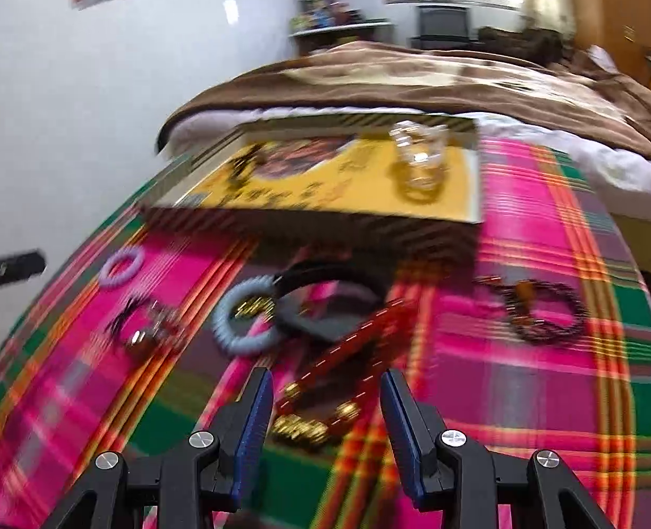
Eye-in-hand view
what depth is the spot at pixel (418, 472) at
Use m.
0.066 metres.
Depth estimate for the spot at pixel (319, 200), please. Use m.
0.286 metres.
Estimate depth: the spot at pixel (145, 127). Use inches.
52.3 inches.
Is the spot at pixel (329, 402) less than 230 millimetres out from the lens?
Yes.
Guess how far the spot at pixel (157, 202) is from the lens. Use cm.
32.9 centimetres.
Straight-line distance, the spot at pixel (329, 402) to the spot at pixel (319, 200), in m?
0.185 metres.
